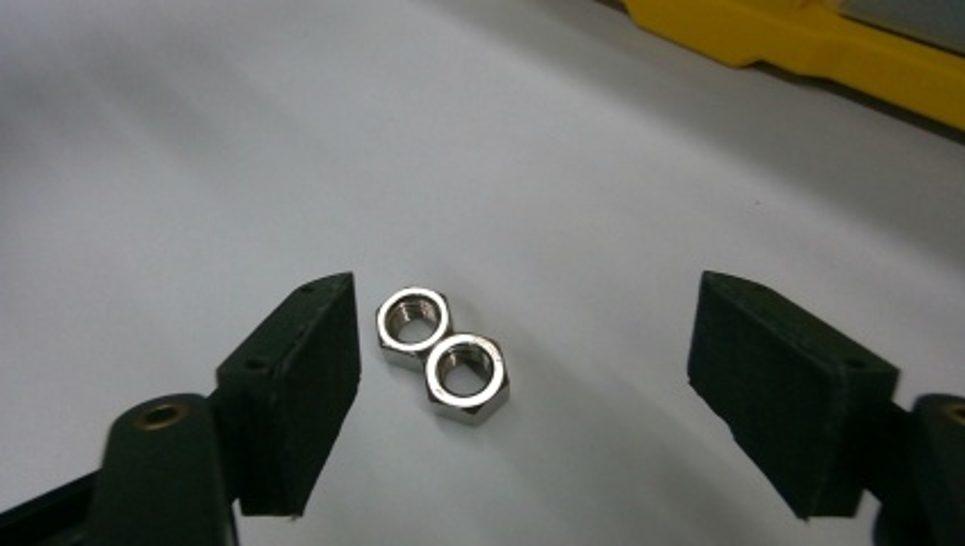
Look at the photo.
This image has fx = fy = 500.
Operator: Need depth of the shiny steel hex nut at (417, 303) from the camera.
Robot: Approx. 142 mm
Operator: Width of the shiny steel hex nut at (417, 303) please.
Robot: Approx. 20 mm
